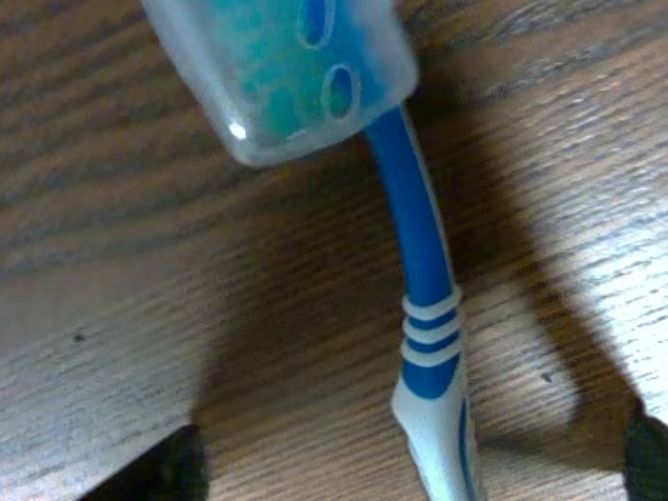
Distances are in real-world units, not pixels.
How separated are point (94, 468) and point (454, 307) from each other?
7.0 cm

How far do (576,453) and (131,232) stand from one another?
80mm

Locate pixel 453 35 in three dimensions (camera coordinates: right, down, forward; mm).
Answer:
(16, -28, 72)

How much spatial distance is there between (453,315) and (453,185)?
18 millimetres

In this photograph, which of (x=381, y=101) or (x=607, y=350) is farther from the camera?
(x=607, y=350)

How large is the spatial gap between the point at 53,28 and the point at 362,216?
0.047m

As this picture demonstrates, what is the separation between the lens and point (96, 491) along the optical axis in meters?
0.073

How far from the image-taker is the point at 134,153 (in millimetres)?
82

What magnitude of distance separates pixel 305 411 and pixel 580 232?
5.2 centimetres

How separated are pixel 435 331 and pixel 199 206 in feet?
0.125

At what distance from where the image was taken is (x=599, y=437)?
0.298 feet

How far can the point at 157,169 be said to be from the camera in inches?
3.23

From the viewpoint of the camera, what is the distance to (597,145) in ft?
0.245

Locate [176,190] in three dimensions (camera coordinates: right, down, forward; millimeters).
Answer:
(-22, -9, 83)

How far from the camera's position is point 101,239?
0.087 metres

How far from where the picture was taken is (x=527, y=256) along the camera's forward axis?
0.081 meters

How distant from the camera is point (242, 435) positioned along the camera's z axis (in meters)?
0.097

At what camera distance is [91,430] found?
99 mm

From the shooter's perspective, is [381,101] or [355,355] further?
[355,355]

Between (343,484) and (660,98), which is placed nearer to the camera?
(660,98)

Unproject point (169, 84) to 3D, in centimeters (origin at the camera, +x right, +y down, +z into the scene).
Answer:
(-2.2, -2.2, 7.8)
